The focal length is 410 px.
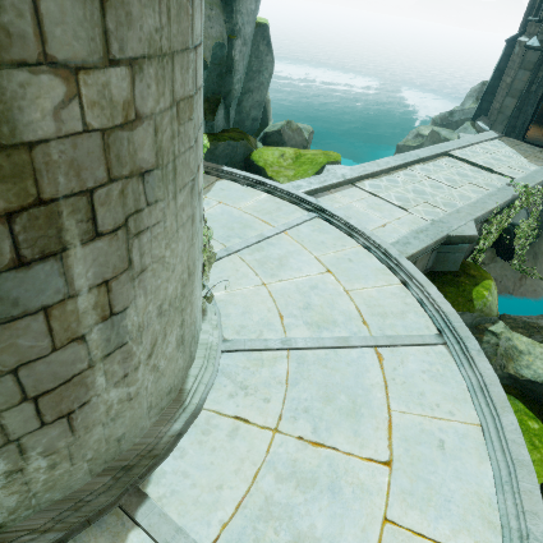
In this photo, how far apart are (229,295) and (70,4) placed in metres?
5.26

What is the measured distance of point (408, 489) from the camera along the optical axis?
4.62m

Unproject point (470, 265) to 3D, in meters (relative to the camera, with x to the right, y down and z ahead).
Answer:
(5.60, -0.18, 11.05)

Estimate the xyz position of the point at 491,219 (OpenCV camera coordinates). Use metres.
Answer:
(6.54, -1.55, 11.63)

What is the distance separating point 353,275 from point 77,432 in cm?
560

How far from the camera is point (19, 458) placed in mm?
3564

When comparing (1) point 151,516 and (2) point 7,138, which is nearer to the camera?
(2) point 7,138

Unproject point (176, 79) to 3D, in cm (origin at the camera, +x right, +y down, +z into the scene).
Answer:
(-76, -156, 337)

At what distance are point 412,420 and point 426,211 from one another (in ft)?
23.7

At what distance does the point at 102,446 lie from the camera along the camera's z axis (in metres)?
4.23

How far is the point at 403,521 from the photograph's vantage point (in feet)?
14.2

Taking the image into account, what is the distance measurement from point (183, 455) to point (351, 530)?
2.01 metres

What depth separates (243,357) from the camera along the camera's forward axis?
607 centimetres

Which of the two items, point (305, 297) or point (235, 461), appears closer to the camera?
point (235, 461)

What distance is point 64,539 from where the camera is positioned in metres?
4.00

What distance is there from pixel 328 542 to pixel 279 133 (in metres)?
14.0

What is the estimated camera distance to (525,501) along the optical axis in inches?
174

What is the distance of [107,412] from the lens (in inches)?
160

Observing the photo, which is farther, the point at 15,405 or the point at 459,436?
the point at 459,436

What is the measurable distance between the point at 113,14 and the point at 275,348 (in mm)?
4688

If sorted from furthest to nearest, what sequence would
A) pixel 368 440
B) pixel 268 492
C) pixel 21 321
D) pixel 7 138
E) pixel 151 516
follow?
pixel 368 440
pixel 268 492
pixel 151 516
pixel 21 321
pixel 7 138

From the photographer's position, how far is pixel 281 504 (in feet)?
14.5

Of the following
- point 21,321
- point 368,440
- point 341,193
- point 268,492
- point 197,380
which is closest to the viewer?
point 21,321
